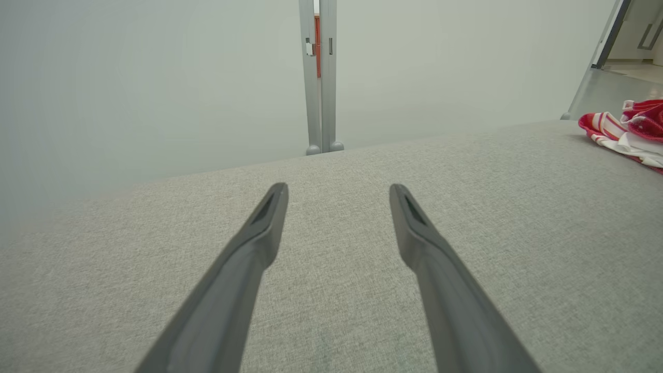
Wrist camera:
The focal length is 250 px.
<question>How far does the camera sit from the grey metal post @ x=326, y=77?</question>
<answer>Somewhere near 61.6 cm.</answer>
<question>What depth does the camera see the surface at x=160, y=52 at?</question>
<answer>Estimated at 48.9 cm.</answer>
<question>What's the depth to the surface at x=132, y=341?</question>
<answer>I'd say 15.9 cm.</answer>
